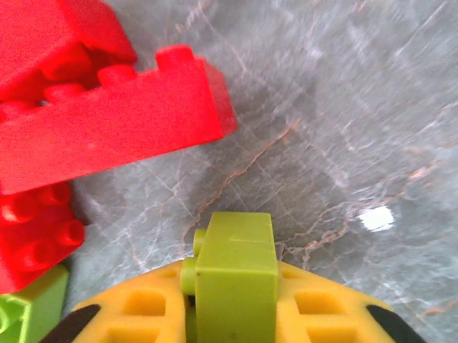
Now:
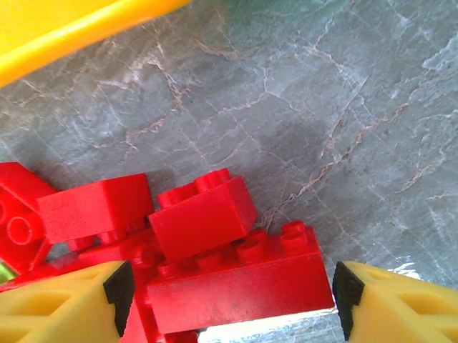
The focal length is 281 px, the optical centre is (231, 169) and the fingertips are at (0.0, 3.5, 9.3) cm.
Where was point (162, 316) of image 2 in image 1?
[2, 169]
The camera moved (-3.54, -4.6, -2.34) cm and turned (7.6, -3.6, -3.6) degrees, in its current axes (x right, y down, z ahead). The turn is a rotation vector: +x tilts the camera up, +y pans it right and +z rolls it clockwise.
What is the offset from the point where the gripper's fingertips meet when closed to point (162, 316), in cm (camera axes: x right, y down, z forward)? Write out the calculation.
Match in image 1: (2, 169)
Lens distortion: small
Without the rotation = (2, 169) rotated by (-7.6, 3.6, 3.6) degrees = (28, 192)
Shift in x = 28 − 162 = -134 px
Pixels from centre = 28 − 231 = -203 px
Depth = (focal length × move right − pixels from centre × move ahead) ÷ shift = (281 × (-3.54) − (-203) × (-2.34)) ÷ (-134) = (-994.74 − 475.02) ÷ (-134) = -1469.76 ÷ (-134) = 11.0 cm
Right of the camera = (x − centre x) × depth ÷ focal length = (162 − 231) × 11.0 ÷ 281 = -2.7 cm
Down from the camera = (y − centre y) × depth ÷ focal length = (316 − 169) × 11.0 ÷ 281 = 5.8 cm
Offset = (right, down, depth) − fingertips = (-2.7, 5.8, 11.0) − (0.0, 3.5, 9.3) = (-2.7, 2.3, 1.7) cm
Would the fingertips close on that exact spot? no
